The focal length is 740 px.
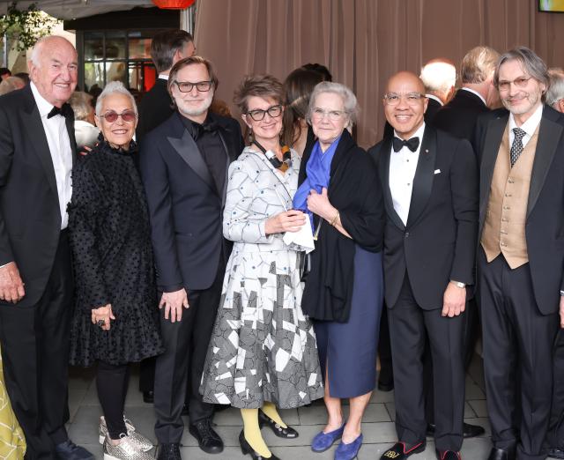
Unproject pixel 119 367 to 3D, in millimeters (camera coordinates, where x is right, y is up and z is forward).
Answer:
(-727, -613, 3299)

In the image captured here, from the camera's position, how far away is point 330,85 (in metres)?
3.32

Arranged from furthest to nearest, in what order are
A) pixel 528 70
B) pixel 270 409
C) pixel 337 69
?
pixel 337 69 → pixel 270 409 → pixel 528 70

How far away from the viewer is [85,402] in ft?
13.8

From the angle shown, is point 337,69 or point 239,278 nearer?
point 239,278

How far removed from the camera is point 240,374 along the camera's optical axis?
3.37m

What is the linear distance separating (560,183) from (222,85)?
2.85 meters

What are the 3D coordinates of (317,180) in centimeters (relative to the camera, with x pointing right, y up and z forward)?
(16, 22, 328)

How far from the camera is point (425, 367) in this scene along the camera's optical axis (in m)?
3.73

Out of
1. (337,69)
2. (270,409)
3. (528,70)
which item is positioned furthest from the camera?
(337,69)

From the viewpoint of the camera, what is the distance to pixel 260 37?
536 centimetres

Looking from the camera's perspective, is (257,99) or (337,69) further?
(337,69)

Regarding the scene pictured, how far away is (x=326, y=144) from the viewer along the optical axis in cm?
334

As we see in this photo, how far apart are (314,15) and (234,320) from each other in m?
2.79

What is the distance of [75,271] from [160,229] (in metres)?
0.43

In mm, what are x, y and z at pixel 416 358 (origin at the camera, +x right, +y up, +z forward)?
(629, -600, 3451)

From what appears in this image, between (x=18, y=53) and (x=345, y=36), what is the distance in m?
8.14

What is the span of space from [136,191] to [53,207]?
36cm

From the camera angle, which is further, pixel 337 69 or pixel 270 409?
pixel 337 69

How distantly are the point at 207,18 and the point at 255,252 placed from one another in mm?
2512

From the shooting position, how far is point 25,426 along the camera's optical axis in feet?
10.9

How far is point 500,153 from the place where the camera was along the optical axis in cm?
322

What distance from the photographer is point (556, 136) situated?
3092 millimetres
